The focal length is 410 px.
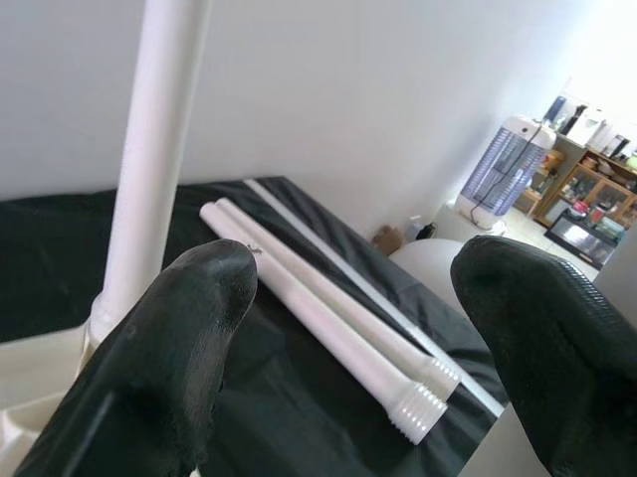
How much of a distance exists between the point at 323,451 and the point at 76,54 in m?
0.455

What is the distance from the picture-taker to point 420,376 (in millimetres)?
407

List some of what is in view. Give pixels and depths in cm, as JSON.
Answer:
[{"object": "upright white leg", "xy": [159, 149], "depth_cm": 22.9}]

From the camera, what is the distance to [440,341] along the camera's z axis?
1.785 feet

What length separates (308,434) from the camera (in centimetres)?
34.3

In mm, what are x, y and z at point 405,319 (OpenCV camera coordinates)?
(117, 117, 554)

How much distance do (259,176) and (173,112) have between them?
0.546m

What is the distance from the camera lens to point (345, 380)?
410mm

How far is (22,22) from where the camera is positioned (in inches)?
14.31

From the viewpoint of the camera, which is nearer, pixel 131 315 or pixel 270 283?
pixel 131 315

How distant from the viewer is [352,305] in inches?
18.70

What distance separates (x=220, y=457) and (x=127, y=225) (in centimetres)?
18.7

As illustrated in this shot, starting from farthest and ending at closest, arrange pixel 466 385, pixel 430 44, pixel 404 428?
pixel 430 44
pixel 466 385
pixel 404 428

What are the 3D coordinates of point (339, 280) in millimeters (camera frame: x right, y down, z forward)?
(26, 64, 568)

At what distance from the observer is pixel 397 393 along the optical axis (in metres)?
0.378

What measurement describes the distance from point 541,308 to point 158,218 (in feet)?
0.766

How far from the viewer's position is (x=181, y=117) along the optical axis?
22.7 cm

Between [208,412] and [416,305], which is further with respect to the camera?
[416,305]
